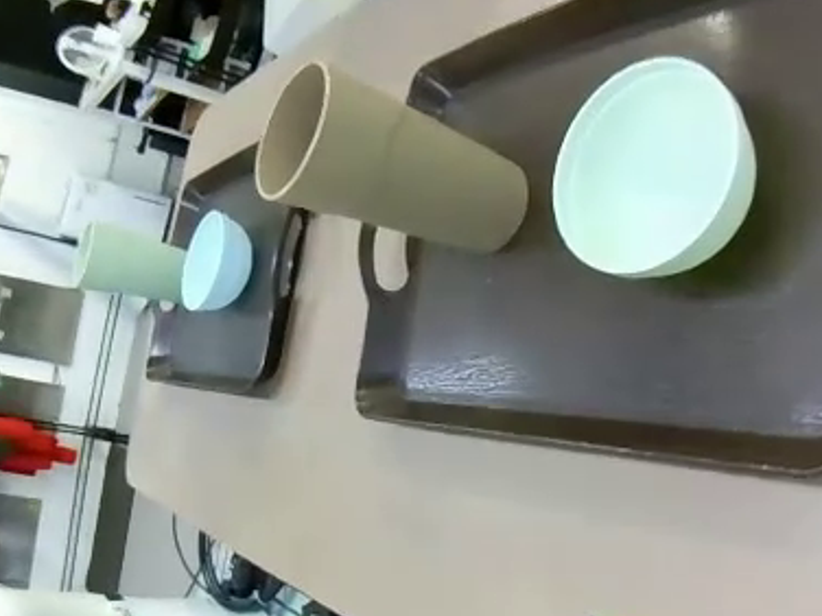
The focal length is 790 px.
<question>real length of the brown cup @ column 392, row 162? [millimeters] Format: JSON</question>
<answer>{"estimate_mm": 171}</answer>
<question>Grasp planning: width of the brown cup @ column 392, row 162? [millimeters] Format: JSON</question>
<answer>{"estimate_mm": 74}</answer>
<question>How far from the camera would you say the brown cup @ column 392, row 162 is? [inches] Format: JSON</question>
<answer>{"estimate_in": 17.1}</answer>
